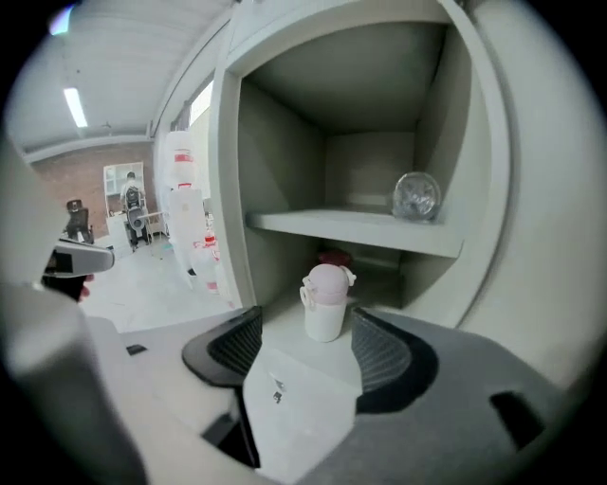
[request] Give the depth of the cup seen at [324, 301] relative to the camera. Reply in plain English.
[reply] Estimated at 197 mm.
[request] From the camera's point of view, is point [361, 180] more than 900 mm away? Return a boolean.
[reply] False
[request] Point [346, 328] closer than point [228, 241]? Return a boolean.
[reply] False
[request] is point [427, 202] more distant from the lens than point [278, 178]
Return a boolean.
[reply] False
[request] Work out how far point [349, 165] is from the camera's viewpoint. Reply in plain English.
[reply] 428 mm from the camera.
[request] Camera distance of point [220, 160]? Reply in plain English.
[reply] Roughly 150 mm.
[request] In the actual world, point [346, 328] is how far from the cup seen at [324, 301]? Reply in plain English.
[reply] Roughly 112 mm.
